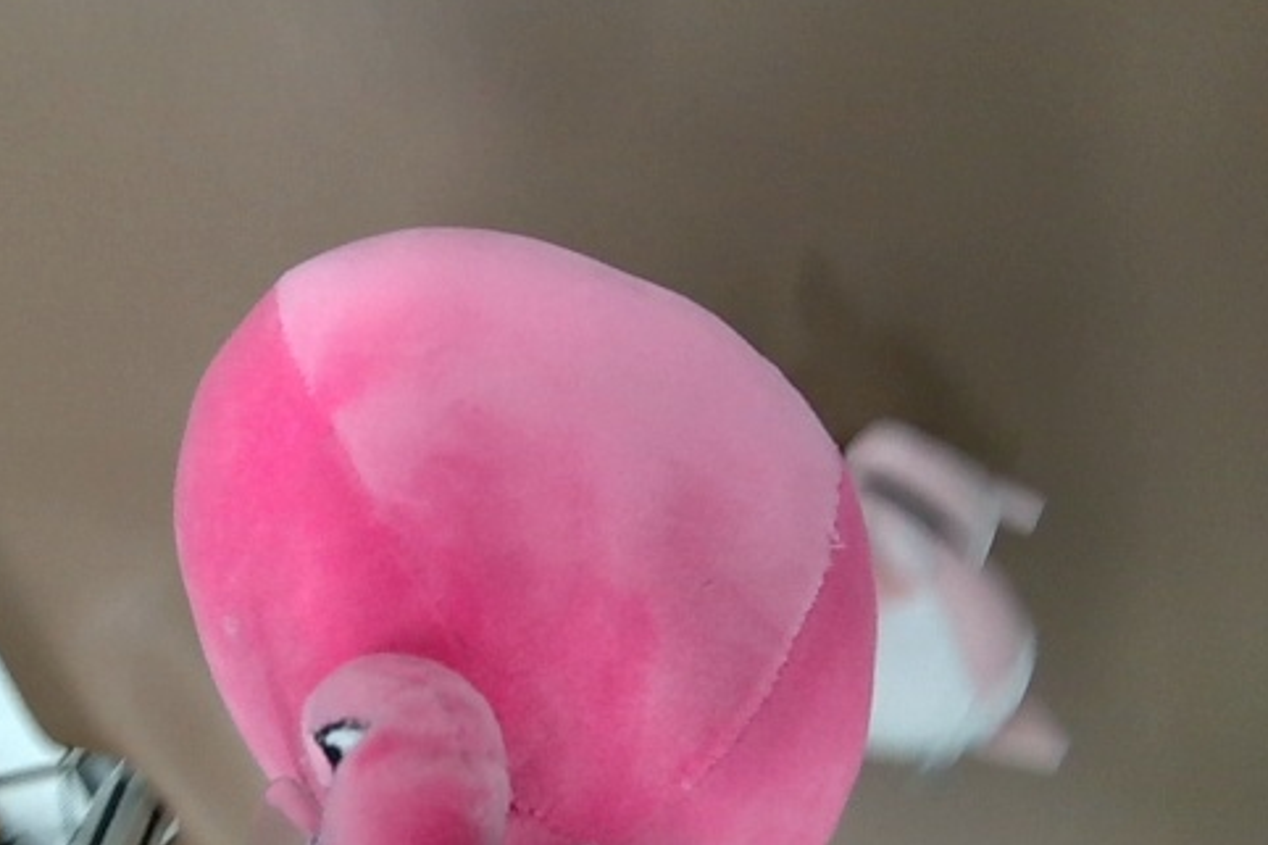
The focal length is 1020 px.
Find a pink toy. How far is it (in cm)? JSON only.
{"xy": [480, 459], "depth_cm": 17.0}
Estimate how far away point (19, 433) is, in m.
0.562
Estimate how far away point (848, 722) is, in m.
0.191
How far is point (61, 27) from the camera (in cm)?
47.4
